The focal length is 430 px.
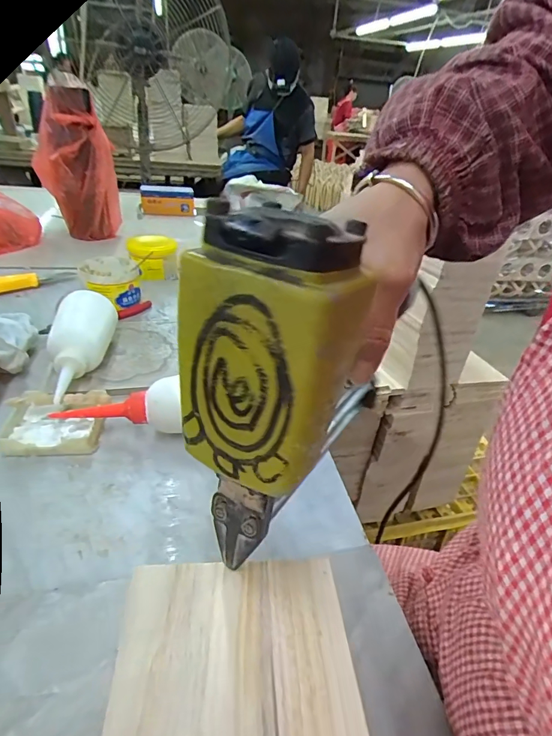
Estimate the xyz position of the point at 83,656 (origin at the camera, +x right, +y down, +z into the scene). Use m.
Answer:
(-0.106, 0.159, 0.236)

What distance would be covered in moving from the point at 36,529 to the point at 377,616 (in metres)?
0.243

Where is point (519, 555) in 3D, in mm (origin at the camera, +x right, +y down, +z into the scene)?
(70, 54, 123)

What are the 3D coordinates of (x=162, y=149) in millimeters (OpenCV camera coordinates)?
(-436, -838, 1643)

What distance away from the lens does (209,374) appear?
0.154 meters

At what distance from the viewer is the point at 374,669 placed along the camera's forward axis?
24.3 centimetres

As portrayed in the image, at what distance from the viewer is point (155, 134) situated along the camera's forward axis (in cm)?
152.8

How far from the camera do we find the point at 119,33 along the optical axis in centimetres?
125.1

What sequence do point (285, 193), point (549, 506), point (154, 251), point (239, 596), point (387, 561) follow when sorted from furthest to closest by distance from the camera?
point (285, 193) > point (154, 251) > point (387, 561) > point (239, 596) > point (549, 506)

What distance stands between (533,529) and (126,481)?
308 millimetres

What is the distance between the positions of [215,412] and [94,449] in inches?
10.34

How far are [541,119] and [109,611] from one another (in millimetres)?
392

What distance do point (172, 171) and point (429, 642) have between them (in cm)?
194.9

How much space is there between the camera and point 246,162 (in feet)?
8.183

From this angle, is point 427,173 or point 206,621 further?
point 427,173

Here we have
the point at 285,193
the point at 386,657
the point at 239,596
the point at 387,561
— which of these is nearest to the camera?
the point at 239,596

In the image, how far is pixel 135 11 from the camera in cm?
123.2

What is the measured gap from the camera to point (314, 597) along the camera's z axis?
0.212 m

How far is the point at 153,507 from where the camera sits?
1.099 feet

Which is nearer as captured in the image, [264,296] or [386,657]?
[264,296]

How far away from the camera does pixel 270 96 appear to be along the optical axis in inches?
95.15

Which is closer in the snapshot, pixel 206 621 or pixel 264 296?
pixel 264 296

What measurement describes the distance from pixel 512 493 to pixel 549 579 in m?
0.027
